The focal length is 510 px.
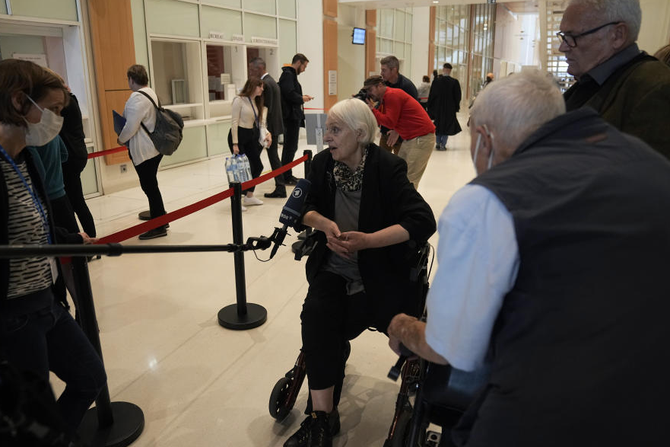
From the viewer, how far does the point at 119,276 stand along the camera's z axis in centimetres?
433

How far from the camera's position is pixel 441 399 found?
155cm

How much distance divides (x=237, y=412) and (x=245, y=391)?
0.58 ft

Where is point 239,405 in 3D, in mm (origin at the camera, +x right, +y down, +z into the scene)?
(-500, 947, 2630)

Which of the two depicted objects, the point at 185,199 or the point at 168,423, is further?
the point at 185,199

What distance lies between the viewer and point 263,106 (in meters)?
6.34

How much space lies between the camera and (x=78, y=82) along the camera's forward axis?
676cm

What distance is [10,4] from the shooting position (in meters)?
5.75

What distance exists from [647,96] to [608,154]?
3.37 feet

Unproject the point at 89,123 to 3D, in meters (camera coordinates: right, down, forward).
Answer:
(-3.37, -1.37, 6.86)

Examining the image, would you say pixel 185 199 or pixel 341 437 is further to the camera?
pixel 185 199

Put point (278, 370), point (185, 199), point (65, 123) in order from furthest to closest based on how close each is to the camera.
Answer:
point (185, 199), point (65, 123), point (278, 370)

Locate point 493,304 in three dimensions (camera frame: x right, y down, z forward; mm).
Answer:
(337, 171, 1084)

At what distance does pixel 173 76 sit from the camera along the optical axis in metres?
9.94

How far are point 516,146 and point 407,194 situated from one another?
46.4 inches

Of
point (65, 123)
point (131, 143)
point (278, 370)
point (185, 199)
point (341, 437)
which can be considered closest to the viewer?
point (341, 437)

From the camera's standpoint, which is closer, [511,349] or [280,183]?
[511,349]

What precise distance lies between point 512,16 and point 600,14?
39944 millimetres

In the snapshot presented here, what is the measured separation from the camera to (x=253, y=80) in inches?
243

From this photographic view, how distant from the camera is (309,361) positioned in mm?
2250

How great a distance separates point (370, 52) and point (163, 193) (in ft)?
35.1

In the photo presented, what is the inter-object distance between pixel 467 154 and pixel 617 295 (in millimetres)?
10257

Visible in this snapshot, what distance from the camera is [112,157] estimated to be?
7139 mm
